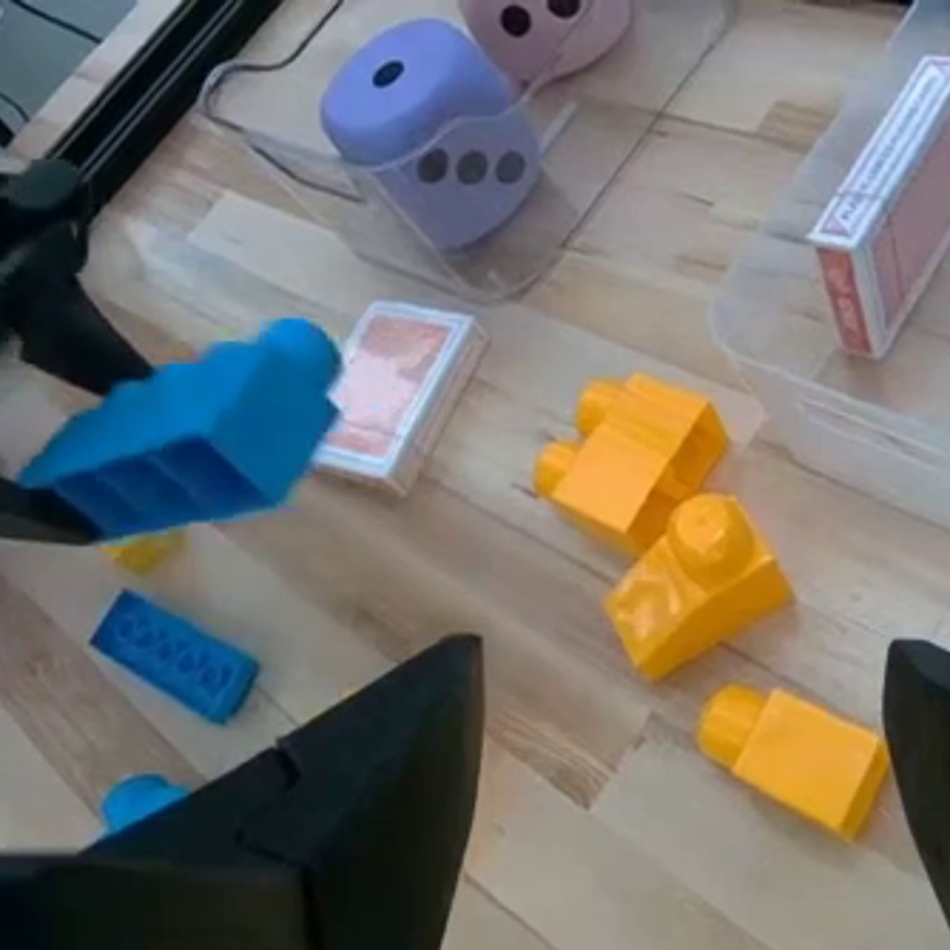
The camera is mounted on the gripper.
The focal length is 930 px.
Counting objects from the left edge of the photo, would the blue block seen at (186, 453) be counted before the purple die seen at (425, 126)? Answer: yes
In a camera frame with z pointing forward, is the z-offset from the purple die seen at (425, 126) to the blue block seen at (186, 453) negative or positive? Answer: negative
